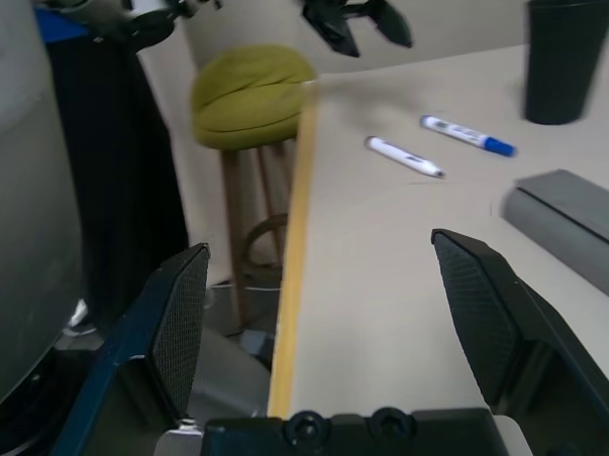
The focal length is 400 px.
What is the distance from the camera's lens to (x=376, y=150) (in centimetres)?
45.7

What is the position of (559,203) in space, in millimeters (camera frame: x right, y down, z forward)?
(174, -17, 275)

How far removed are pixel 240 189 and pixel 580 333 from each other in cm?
96.8

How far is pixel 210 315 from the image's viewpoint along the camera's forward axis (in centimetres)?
138.6

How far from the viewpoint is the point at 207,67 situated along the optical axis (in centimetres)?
108.3

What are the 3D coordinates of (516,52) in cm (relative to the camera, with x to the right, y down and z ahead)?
(36.1, -29.9, 68.4)

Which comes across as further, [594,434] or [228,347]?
[228,347]

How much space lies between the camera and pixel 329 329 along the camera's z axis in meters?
0.249

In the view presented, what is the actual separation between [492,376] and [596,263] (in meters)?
0.197

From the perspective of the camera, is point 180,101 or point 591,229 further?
point 180,101

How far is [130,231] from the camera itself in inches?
25.44

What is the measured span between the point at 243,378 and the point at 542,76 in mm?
455

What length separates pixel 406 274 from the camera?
28.0cm

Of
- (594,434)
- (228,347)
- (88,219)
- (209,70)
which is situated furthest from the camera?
(209,70)

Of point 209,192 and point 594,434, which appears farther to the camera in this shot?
point 209,192

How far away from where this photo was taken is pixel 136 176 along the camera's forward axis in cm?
63.0

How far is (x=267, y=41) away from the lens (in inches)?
46.07

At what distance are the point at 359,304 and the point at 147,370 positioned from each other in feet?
0.648

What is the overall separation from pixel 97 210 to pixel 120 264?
0.346 feet

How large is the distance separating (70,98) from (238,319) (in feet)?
3.003

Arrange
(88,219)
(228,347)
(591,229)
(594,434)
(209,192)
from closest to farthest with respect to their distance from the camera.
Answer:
(594,434) < (591,229) < (228,347) < (88,219) < (209,192)

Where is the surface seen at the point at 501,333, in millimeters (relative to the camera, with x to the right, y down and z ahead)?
(43, 23, 86)

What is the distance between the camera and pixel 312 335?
247 mm
